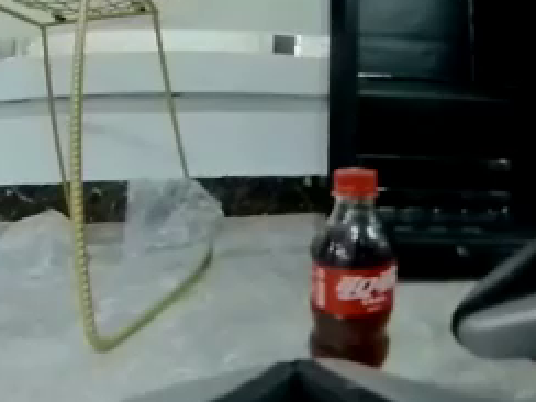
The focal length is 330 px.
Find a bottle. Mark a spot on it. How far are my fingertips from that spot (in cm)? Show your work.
Where the fingertips would meet: pixel (306, 349), depth ≈ 11.0 cm
Bottle: pixel (352, 260), depth ≈ 20.6 cm
Ahead = object depth - fingertip depth = 20.6 - 11.0 = 9.6 cm
Right of the fingertips ≈ 3.6 cm
Down from the fingertips ≈ -1.3 cm
Distance = sqrt(ahead^2 + right^2 + down^2) = sqrt(9.6^2 + 3.6^2 + (-1.3)^2) = 10.3 cm
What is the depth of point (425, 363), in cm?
24.7
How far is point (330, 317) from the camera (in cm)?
21.3
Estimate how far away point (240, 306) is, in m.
0.357
